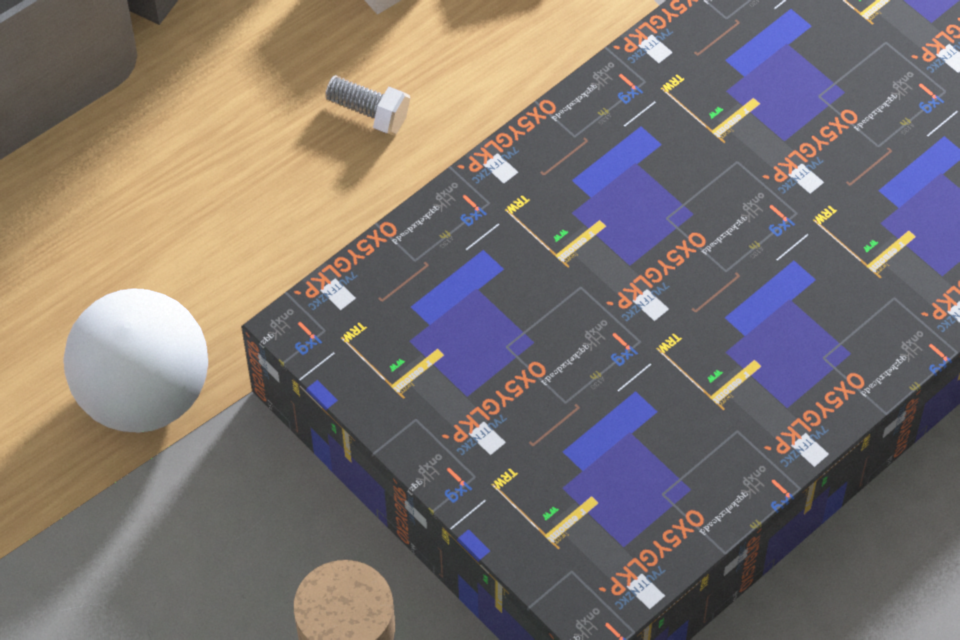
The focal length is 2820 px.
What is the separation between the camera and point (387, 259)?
3.664 ft

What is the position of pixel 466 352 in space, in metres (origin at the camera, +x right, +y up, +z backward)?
(-0.005, -0.013, -1.095)

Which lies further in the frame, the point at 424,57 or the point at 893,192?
the point at 424,57

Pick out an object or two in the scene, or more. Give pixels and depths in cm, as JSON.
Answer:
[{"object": "ball", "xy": [135, 360], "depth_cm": 109.6}]

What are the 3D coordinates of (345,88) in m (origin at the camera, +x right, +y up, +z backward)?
(-0.058, 0.099, -1.207)

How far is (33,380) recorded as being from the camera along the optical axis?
115.4 centimetres

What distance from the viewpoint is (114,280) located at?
1.177m

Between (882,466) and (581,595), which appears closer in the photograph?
(581,595)

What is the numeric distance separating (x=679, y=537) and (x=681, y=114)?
0.627ft

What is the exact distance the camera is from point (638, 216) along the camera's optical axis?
44.33 inches

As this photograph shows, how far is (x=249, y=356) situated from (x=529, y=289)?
0.115m

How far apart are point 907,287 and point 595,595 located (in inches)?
7.16

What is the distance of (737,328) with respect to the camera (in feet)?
3.608

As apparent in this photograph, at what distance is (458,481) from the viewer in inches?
42.02

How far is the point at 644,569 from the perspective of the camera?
3.439 feet

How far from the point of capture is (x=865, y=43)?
1167 millimetres

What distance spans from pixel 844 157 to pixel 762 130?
0.115ft

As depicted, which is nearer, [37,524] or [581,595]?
[581,595]
